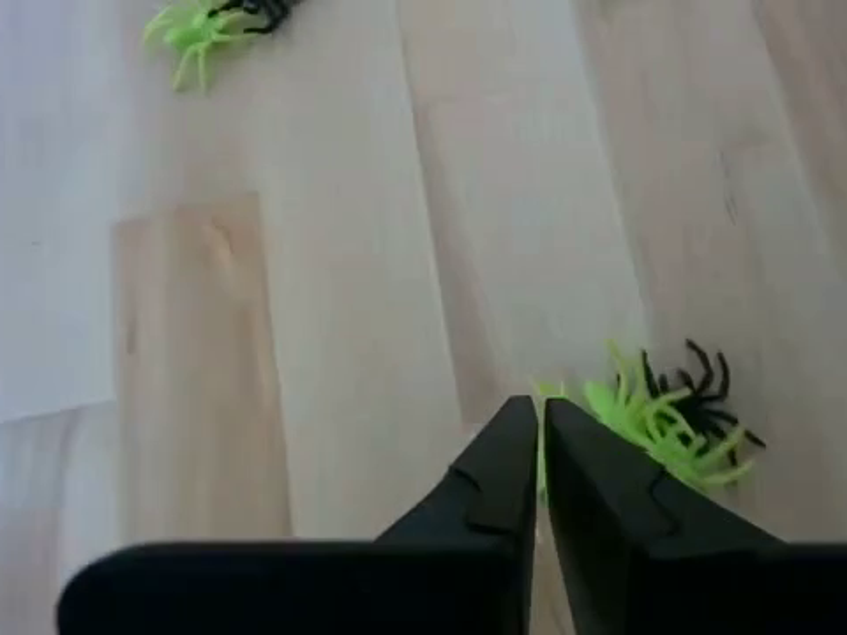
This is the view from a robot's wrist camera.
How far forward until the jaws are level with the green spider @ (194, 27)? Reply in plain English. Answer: 83 mm ahead.
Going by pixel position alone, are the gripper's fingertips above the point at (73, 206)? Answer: No.
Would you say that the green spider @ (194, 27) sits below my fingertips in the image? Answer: No.
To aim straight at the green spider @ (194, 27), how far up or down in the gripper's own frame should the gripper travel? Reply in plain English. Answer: Looks like 79 mm up.
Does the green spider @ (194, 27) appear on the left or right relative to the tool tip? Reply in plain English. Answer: I'm going with left.
